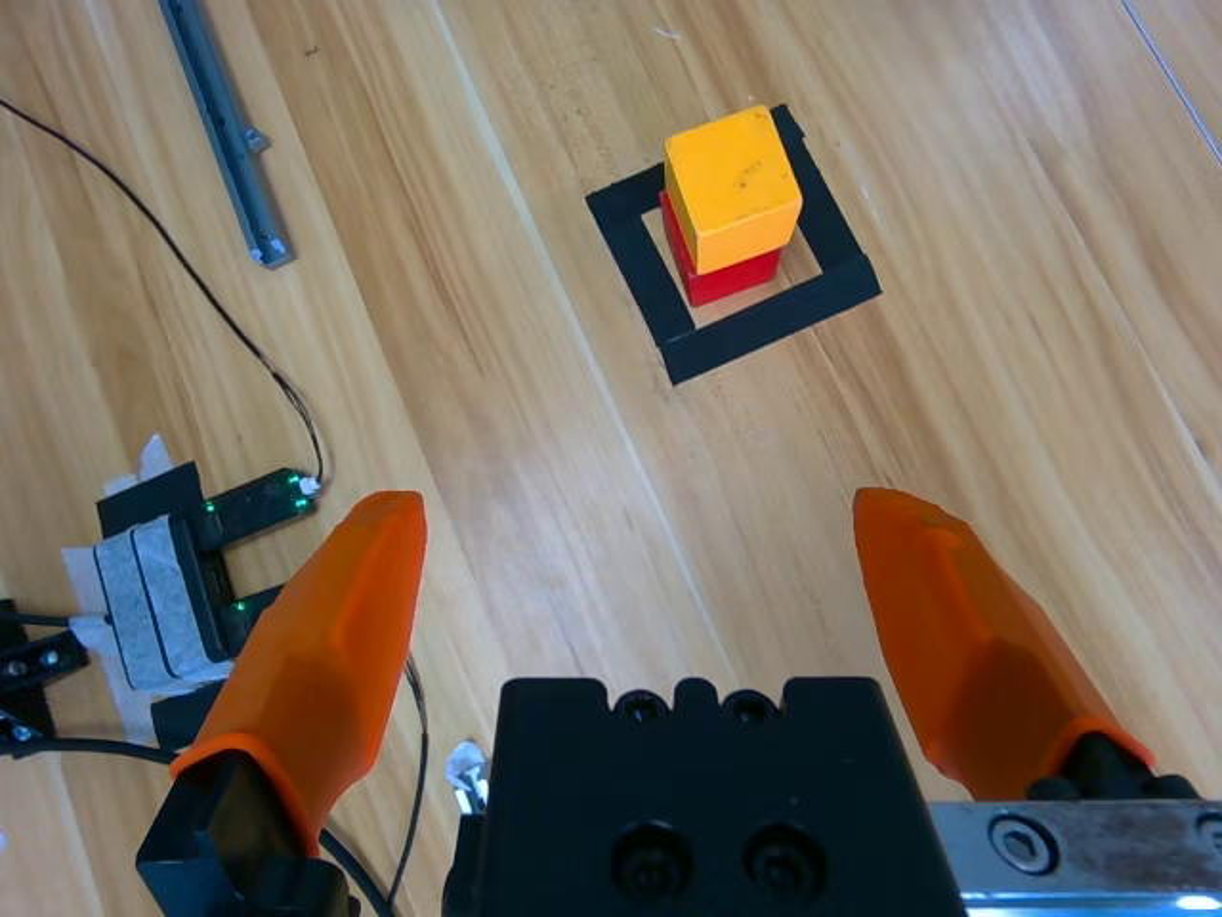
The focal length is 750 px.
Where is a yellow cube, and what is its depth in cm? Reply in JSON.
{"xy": [732, 186], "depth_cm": 26.6}
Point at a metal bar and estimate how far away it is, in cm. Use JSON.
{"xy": [235, 142], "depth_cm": 36.6}
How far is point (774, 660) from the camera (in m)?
0.325
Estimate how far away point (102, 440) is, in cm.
37.4
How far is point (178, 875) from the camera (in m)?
0.074
